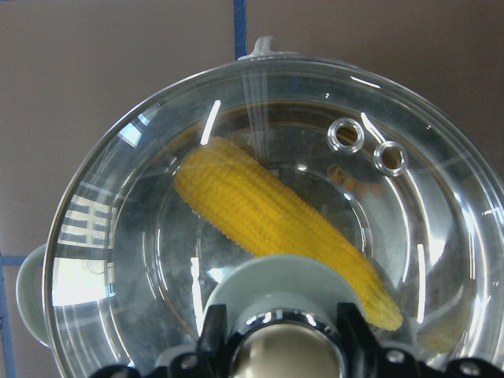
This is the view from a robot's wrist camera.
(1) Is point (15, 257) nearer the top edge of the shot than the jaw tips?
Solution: Yes
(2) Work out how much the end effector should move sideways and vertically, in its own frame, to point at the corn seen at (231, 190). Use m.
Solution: Left: 0.026 meters and up: 0.052 meters
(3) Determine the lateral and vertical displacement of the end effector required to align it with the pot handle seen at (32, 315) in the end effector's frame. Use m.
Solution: Left: 0.146 meters and down: 0.023 meters
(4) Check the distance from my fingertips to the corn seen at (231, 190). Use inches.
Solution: 3.5 inches
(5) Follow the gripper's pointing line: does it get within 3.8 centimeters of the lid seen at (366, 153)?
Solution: No
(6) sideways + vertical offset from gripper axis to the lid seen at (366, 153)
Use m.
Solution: Right: 0.056 meters and up: 0.075 meters
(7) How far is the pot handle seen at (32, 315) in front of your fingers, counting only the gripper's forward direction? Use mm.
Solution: 58 millimeters
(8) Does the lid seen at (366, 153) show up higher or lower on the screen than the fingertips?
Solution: Higher
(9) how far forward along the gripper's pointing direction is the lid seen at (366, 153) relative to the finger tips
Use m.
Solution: 0.068 meters
